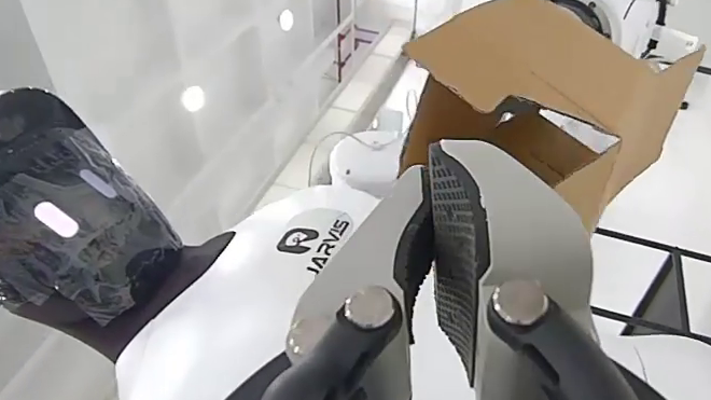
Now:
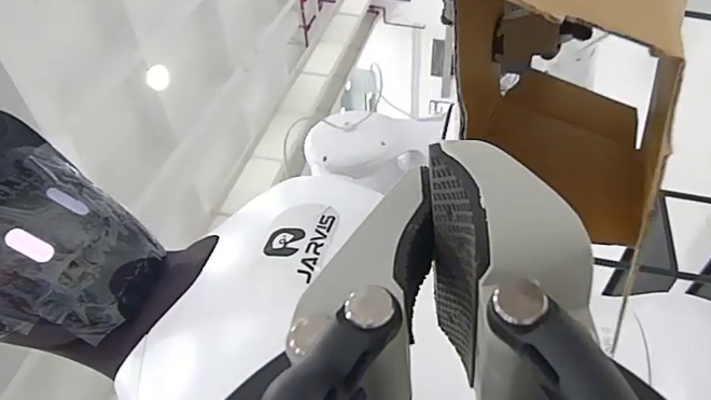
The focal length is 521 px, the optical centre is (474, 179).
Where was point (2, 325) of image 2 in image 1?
[18, 294]
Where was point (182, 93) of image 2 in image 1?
[215, 115]
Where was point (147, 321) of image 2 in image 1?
[156, 306]
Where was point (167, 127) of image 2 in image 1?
[196, 147]
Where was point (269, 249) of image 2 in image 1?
[282, 246]
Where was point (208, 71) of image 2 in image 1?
[242, 97]
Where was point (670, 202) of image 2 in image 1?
[686, 262]
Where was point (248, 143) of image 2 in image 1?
[271, 170]
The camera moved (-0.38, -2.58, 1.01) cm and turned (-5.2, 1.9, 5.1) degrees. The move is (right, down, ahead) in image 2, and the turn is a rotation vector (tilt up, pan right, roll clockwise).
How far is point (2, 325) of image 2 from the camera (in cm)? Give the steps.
Same point in image 1: (18, 294)
Lens distortion: too large to triangulate
Depth ≈ 40.3 cm
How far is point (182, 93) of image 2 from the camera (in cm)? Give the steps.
Same point in image 1: (215, 115)
Lens distortion: small
With the camera's turn undone = (215, 115) rotated by (5.2, -1.9, -5.1) degrees = (182, 90)
Parallax in y = 90 − 93 = -3 px, too small to triangulate
Depth ≈ 508.5 cm
